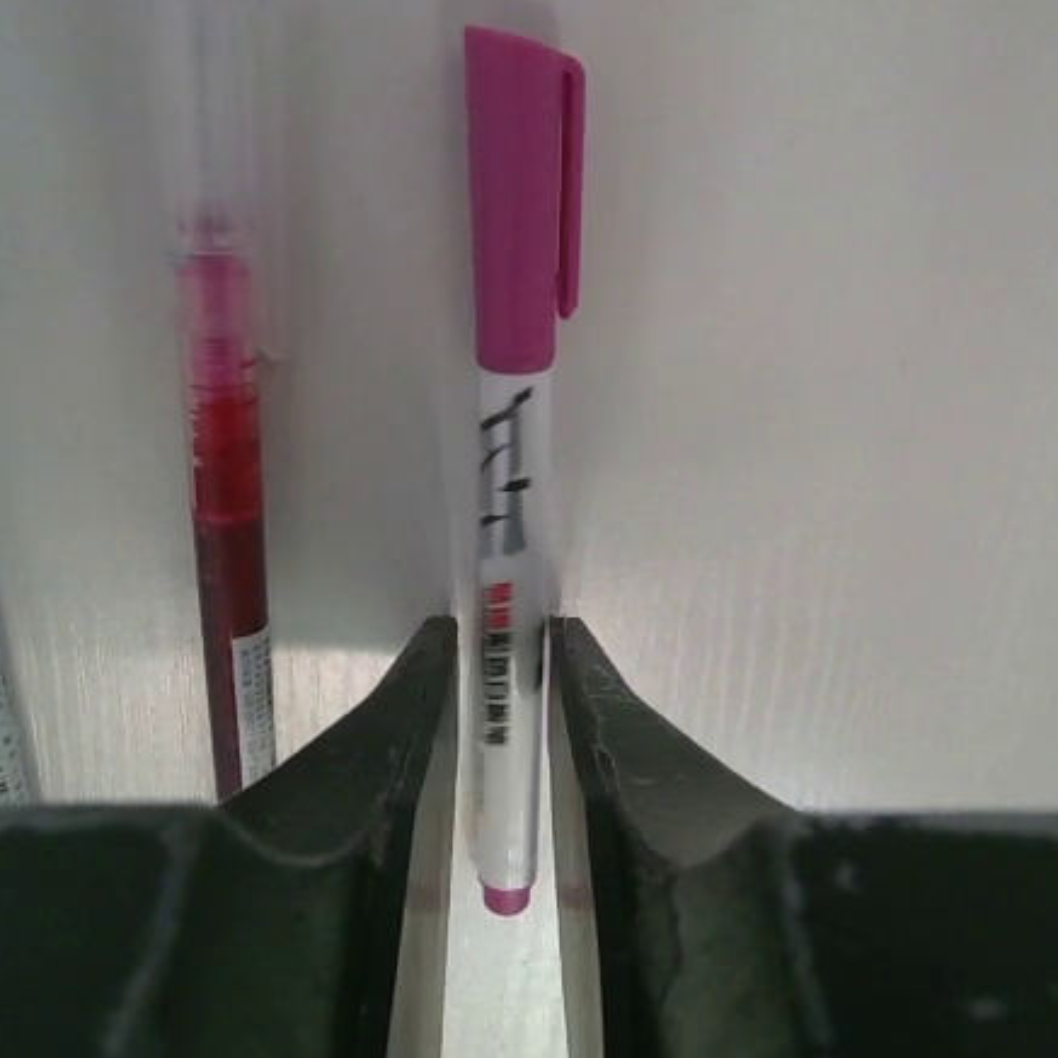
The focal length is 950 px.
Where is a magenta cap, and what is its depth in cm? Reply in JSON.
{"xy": [521, 83], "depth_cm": 11.2}
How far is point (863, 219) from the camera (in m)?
0.136
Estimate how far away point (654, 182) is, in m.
0.128
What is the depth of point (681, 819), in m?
0.074
